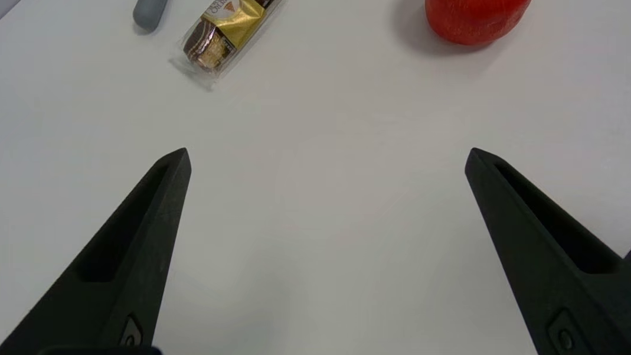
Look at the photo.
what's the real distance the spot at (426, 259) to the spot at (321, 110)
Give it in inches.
5.8
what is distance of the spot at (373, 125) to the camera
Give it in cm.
32.0
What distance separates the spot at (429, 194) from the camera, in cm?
30.2
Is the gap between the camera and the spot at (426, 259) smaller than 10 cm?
No
